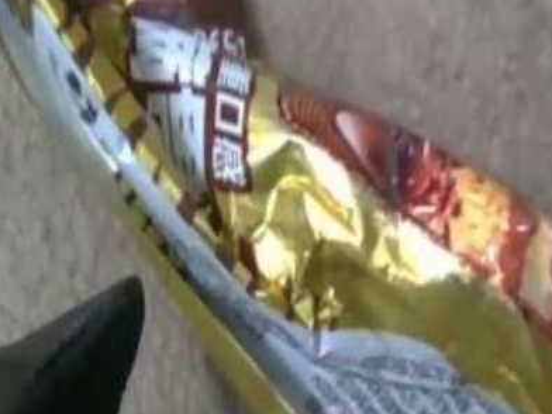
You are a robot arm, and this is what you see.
- Give a pixel on a gold wrapper, and its distance along the optical axis in centimeters.
- (410,349), 11 centimetres
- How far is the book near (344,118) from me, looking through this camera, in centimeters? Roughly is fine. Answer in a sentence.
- No book in view, so I can't say.
